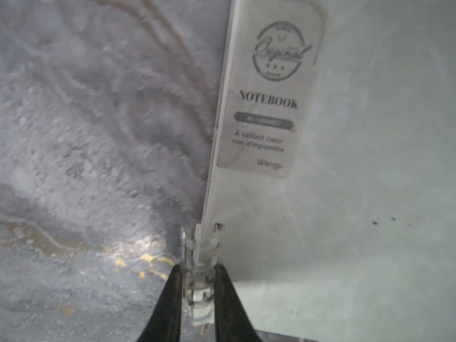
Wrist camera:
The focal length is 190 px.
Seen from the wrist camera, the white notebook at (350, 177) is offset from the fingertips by 0.064 meters to the right.
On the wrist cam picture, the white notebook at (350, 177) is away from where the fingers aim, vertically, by 0.047 meters up.
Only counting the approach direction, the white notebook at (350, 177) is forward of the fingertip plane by 0.010 meters.
